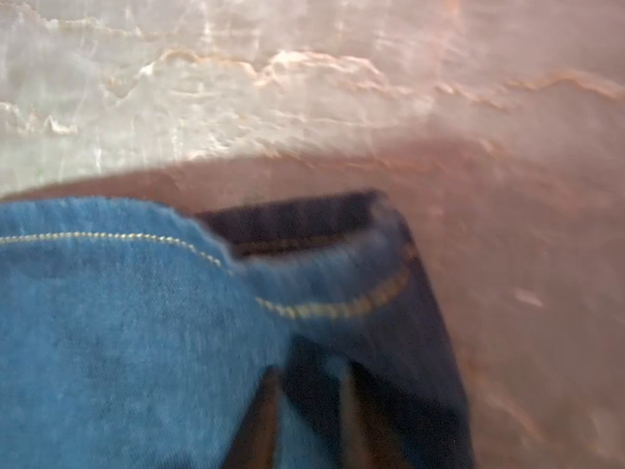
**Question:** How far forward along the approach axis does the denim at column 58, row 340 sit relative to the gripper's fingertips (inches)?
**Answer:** roughly 0.8in

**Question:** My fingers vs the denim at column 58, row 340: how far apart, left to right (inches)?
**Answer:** 3.5in left

